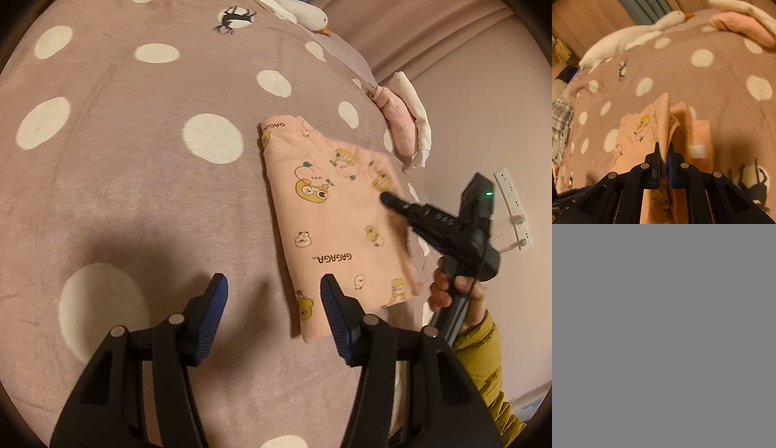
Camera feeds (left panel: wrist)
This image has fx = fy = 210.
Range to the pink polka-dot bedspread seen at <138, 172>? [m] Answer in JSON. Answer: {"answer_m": 0.132}
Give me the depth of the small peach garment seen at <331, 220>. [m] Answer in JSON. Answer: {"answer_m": 0.190}
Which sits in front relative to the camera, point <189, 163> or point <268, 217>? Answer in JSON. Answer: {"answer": "point <189, 163>"}
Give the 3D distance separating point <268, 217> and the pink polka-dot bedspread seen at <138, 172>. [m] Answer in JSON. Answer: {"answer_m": 0.118}
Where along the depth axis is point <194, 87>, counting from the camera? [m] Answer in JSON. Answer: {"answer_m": 0.202}
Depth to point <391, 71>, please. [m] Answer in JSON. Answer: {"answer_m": 0.988}
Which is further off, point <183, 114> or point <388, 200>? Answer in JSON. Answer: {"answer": "point <388, 200>"}
